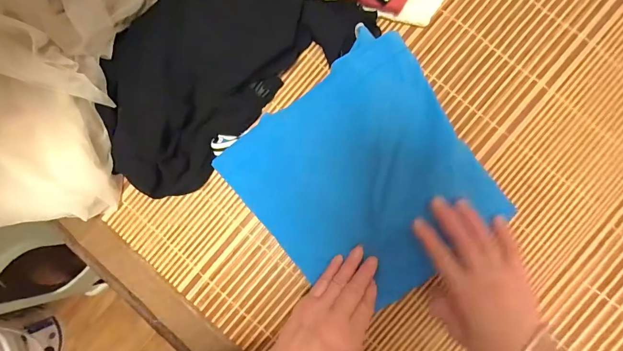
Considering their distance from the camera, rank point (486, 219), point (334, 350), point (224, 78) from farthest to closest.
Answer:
point (224, 78) > point (486, 219) > point (334, 350)

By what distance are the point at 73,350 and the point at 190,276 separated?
763 millimetres

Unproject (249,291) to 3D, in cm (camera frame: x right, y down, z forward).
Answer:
(-7.4, 13.8, 40.0)

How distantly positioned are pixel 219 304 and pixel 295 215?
141mm

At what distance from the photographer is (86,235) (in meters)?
0.409

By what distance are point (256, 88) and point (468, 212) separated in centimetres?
27.3

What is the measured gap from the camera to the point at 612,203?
15.16 inches

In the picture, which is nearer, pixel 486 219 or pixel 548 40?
pixel 486 219

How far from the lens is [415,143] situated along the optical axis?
14.44 inches

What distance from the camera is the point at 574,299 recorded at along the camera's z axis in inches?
15.37

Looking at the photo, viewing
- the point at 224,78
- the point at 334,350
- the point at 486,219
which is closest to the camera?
the point at 334,350

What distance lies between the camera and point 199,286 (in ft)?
1.328

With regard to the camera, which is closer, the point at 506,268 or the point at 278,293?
the point at 506,268

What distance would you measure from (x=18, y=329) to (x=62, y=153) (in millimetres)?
678

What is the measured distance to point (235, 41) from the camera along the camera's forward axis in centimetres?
38.2

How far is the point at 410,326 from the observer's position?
389 millimetres

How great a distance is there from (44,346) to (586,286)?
109.4 cm

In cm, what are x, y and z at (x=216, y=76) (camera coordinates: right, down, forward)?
(-10.9, -11.3, 38.5)

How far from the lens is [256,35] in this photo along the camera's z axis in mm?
386

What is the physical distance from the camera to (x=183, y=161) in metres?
0.393

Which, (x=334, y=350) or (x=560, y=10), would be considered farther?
(x=560, y=10)

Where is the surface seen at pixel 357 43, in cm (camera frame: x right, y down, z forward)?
(5.1, -14.7, 37.5)

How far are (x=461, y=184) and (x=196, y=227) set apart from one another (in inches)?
12.33
